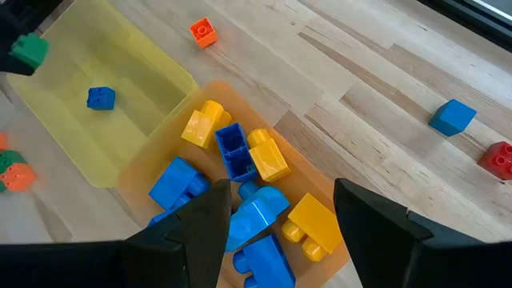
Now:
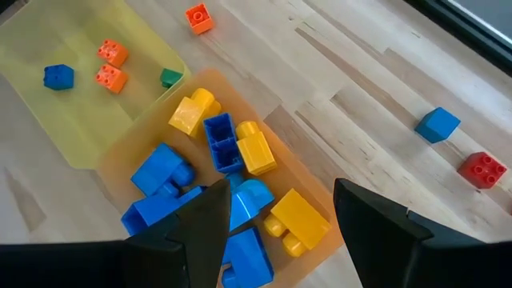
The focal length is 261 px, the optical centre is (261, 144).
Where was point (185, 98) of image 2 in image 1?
[195, 111]
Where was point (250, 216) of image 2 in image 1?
[267, 223]
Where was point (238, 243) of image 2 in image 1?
[258, 250]
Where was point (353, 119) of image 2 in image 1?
[364, 118]
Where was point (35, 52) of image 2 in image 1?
[52, 79]
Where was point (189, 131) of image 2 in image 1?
[201, 143]
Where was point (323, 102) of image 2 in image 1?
[332, 104]
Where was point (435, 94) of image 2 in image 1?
[447, 86]
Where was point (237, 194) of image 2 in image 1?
[252, 202]
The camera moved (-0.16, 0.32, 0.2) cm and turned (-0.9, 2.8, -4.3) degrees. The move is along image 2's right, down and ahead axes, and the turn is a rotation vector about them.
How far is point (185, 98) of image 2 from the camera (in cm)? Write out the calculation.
Same point in image 1: (195, 111)
Lens distortion: small
With the camera's turn undone = (195, 111) rotated by (0.9, -2.8, 4.3) degrees = (184, 101)
Parallax in y = 101 − 98 = 3 px, too small to triangulate
Depth by eye ≈ 31.2 cm
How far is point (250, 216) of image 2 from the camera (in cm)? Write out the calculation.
Same point in image 1: (267, 223)
Lens distortion: small
With the camera's turn undone = (267, 223) rotated by (0.9, -2.8, 4.3) degrees = (248, 218)
Parallax in x = 248 − 250 = -2 px, too small to triangulate
Depth by eye ≈ 28.3 cm
